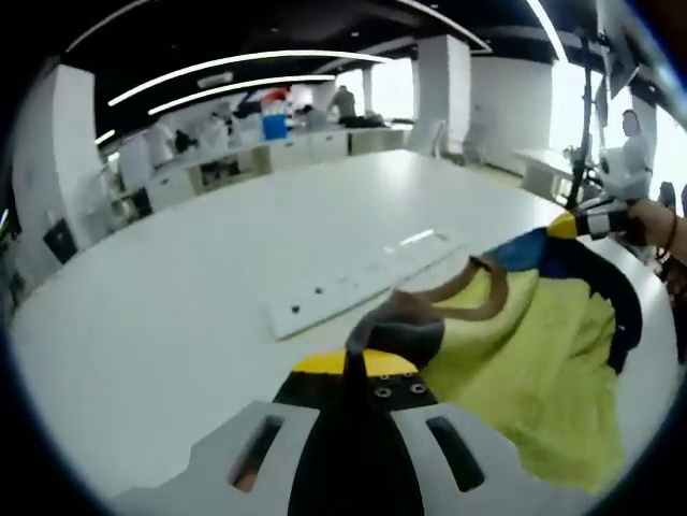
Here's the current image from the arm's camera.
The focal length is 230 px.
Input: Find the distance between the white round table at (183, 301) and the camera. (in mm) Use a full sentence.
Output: Relative to the camera, the white round table at (183, 301) sits at a depth of 225 mm.
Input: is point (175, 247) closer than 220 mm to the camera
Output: No
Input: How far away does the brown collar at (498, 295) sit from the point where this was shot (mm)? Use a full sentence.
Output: As far as I can tell, the brown collar at (498, 295) is 182 mm from the camera.
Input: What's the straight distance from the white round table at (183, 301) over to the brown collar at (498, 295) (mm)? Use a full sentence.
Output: The Euclidean distance from the white round table at (183, 301) to the brown collar at (498, 295) measures 357 mm.
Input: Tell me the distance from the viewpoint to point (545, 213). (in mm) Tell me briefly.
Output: In camera coordinates, point (545, 213) has a depth of 403 mm.
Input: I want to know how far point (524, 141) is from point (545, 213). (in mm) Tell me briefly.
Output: The Euclidean distance from point (524, 141) to point (545, 213) measures 4065 mm.
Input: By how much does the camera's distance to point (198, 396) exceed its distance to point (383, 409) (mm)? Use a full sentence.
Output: In this image, point (198, 396) is behind point (383, 409) by roughly 71 mm.
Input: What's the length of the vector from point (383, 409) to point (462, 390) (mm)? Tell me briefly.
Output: From point (383, 409) to point (462, 390) it is 104 mm.
